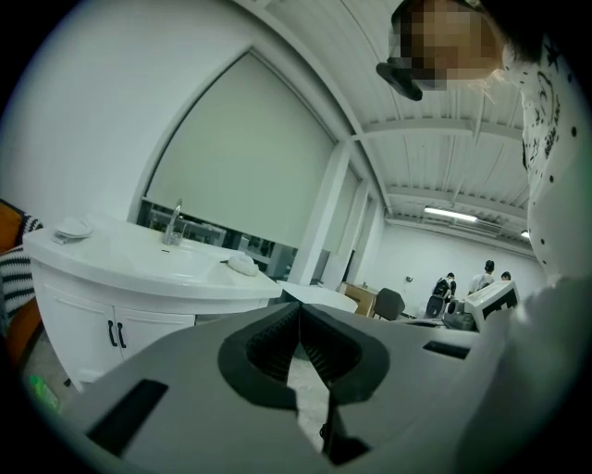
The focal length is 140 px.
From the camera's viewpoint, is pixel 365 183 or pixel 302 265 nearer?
pixel 302 265

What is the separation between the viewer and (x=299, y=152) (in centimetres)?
135.9

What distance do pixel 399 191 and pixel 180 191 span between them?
11.687ft

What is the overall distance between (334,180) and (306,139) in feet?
1.963

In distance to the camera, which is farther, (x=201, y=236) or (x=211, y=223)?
(x=201, y=236)

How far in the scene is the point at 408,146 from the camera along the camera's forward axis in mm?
1559

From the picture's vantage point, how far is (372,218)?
9.722ft

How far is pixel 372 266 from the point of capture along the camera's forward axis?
3831 millimetres

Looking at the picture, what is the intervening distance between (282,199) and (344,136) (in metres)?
1.294

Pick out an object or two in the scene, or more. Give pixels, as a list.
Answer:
- white sink cabinet (139, 279)

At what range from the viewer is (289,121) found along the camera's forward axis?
3.867ft

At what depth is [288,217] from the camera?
1.460 m

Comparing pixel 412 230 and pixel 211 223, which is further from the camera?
pixel 412 230

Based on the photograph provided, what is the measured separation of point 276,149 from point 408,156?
213.0 cm

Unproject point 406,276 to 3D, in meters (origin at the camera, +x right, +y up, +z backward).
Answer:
(3.089, -1.147, -3.243)

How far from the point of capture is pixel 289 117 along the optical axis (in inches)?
45.82

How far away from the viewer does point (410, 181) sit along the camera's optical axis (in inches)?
88.57

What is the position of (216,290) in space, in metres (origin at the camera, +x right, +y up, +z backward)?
(-0.275, -0.189, -0.426)
